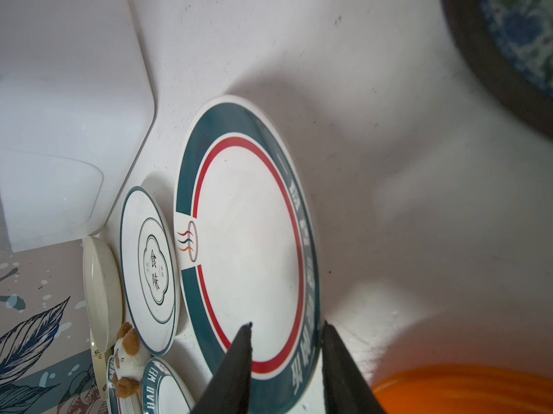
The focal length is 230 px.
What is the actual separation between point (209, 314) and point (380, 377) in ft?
0.442

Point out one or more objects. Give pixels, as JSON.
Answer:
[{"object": "red ring", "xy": [250, 251]}]

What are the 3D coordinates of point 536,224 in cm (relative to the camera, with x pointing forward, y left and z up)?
(7.0, -8.2, -0.5)

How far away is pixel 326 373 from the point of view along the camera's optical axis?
8.0 cm

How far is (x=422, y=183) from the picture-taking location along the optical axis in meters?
0.091

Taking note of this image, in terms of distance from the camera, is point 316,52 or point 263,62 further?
point 263,62

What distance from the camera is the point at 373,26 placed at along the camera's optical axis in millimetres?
98

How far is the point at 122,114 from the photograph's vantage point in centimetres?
24.1

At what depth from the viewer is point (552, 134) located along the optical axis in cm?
5.7

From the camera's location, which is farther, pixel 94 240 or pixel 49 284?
pixel 49 284

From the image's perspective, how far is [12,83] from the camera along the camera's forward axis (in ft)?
0.586

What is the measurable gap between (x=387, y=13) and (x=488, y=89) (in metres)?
0.055

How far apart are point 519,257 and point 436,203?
29 mm

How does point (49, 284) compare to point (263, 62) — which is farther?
point (49, 284)

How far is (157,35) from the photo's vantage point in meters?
0.254

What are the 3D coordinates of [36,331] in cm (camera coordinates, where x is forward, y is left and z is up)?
(60.8, 59.5, -28.9)

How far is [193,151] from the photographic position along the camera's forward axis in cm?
17.6

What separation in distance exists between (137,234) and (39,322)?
555 millimetres
